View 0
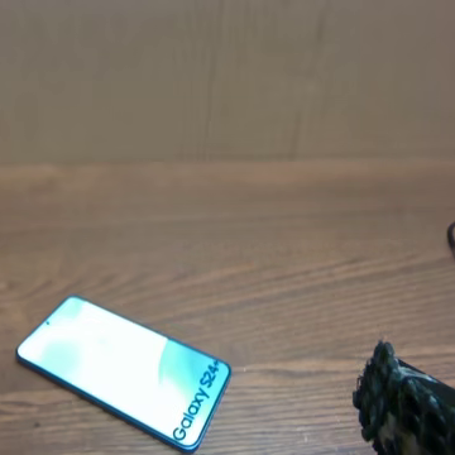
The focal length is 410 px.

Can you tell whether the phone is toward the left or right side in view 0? left
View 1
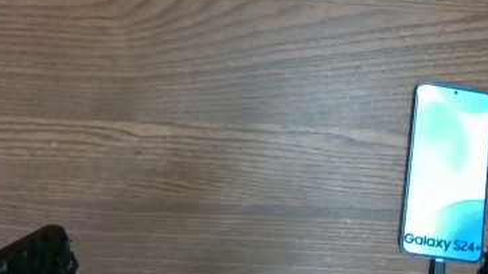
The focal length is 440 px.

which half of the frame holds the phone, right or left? right
